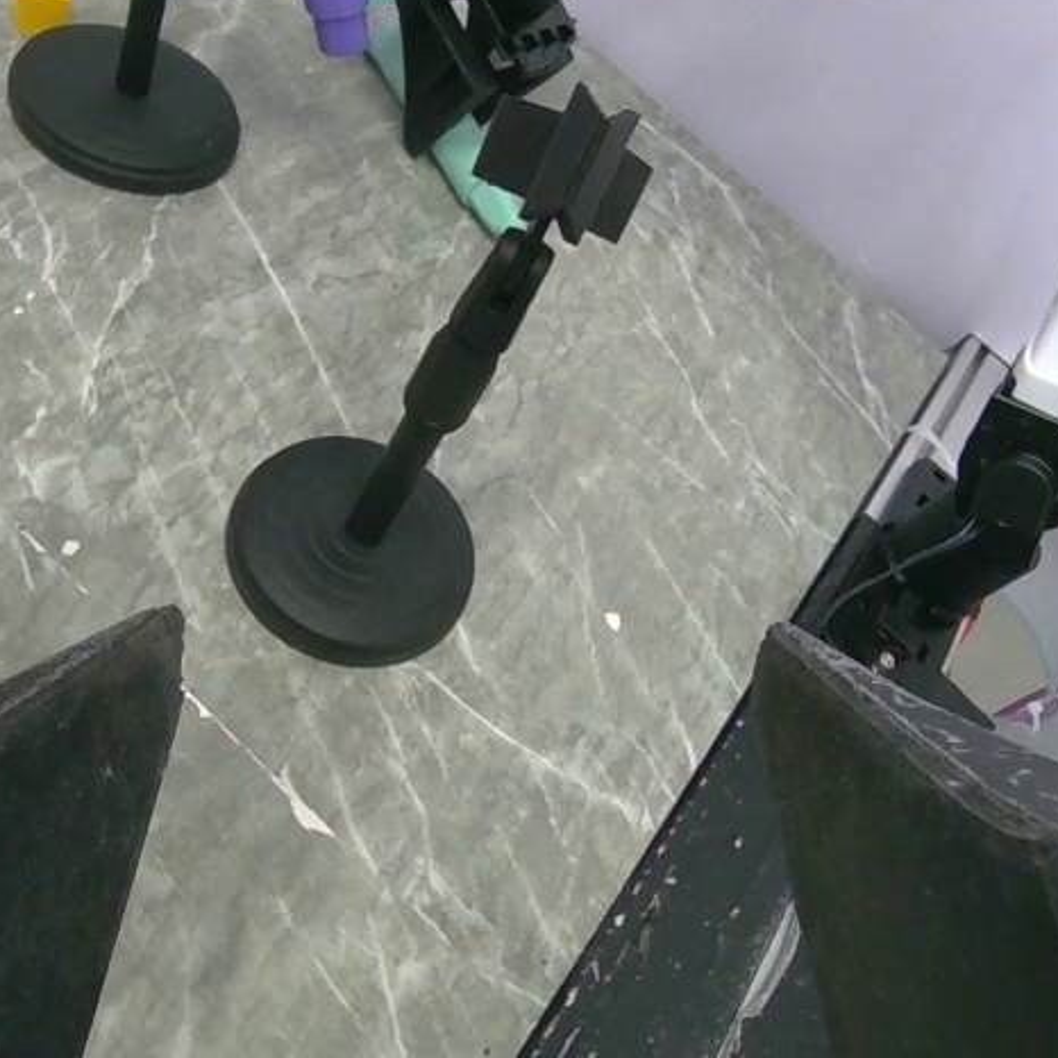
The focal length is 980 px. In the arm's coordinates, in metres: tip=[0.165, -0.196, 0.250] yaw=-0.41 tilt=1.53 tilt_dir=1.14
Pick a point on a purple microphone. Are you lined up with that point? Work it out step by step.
Purple microphone: at (337, 42)
Spot straight below the gripper: (198, 962)
Gap right in the image ≈ -0.027 m (measured in the arm's xy plane; from this camera angle, the point appears right of the landing spot)
Gap up in the image ≈ 0.387 m
Image right, in the arm's axes = (cos(yaw), sin(yaw)) = (cos(-0.41), sin(-0.41)) = (0.917, -0.399)
Image up, in the arm's axes = (-sin(yaw), cos(yaw)) = (0.399, 0.917)
Move = gap right * image right + gap up * image up = -0.027 * (0.917, -0.399) + 0.387 * (0.399, 0.917) = (0.130, 0.366) m
Goal = tip + move = (0.165, -0.196) + (0.130, 0.366) = (0.295, 0.170) m
Length of the move = sqrt(0.130^2 + 0.366^2) = 0.388 m
Lined up (within 0.02 m)? 0.388 >= 0.02, so no
